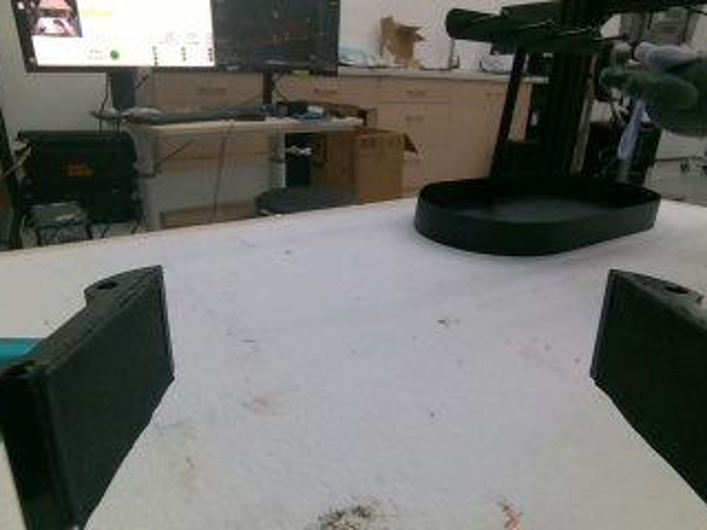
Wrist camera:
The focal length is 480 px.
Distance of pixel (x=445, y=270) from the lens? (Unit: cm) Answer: 40.2cm
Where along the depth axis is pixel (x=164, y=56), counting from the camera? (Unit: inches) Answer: 53.0in
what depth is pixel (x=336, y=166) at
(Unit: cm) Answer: 204.0cm
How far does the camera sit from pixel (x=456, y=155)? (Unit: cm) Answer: 267.5cm
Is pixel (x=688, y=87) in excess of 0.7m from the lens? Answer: no
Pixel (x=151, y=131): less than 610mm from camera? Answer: no
